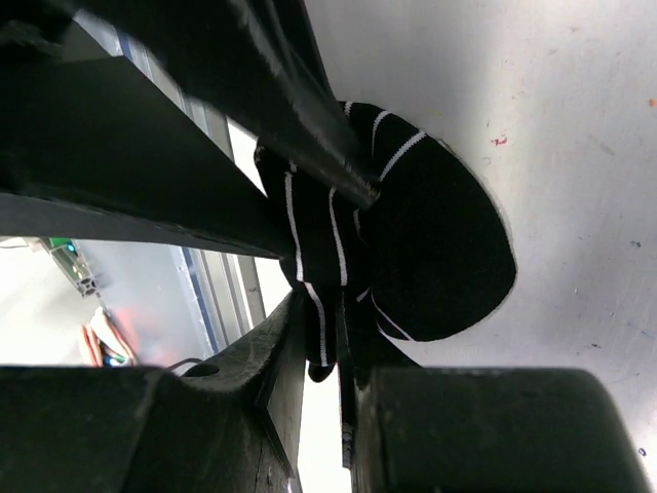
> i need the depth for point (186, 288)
About 300 millimetres.
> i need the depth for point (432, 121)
About 106 millimetres.
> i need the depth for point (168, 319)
About 390 millimetres.
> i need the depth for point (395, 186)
About 112 millimetres.
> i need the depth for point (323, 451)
About 254 millimetres.
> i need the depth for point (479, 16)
About 87 millimetres.
